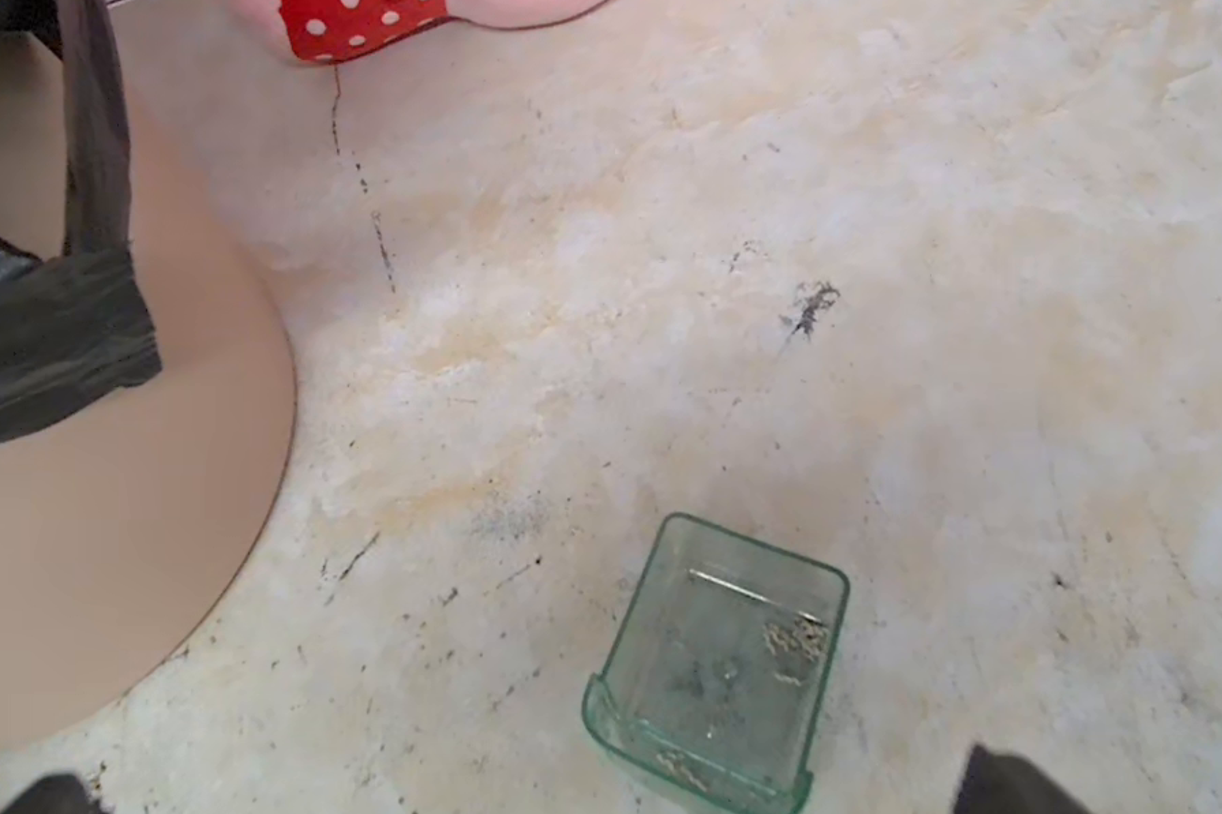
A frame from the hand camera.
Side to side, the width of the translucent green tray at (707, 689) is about 6cm.
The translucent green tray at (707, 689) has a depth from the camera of 26cm.
